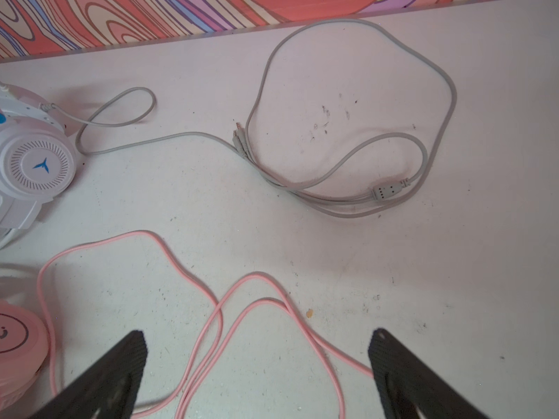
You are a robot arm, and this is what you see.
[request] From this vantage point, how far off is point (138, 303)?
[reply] roughly 24.6cm
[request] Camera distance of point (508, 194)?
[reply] roughly 24.9cm
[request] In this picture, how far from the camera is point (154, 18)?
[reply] roughly 39.5cm
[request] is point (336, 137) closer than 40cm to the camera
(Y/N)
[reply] Y
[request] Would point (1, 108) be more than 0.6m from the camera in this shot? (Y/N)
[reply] N
